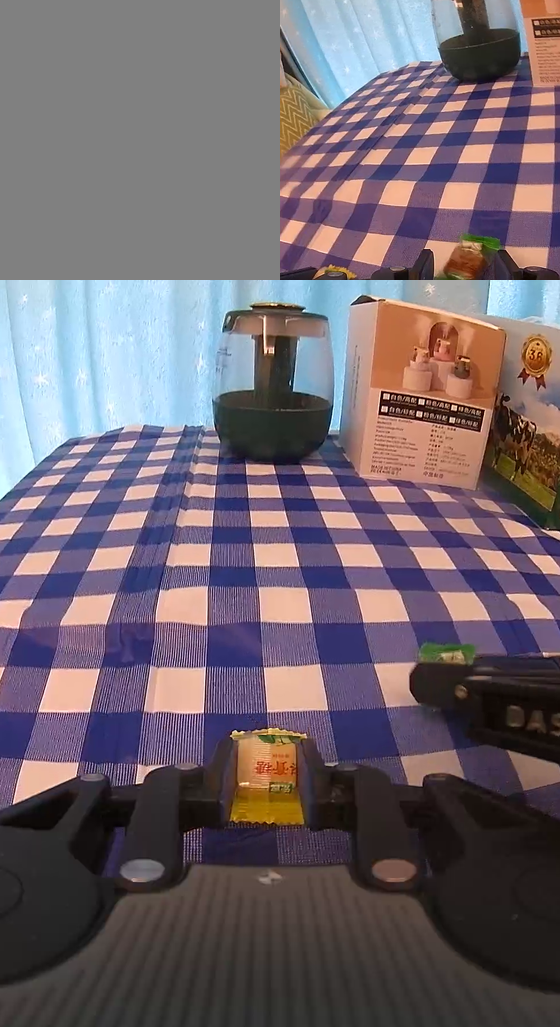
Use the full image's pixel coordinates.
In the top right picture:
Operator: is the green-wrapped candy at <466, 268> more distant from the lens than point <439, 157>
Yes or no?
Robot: no
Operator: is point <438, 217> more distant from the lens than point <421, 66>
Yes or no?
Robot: no
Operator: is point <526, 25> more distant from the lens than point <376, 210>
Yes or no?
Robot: yes
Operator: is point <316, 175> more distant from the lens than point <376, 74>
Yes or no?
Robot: no
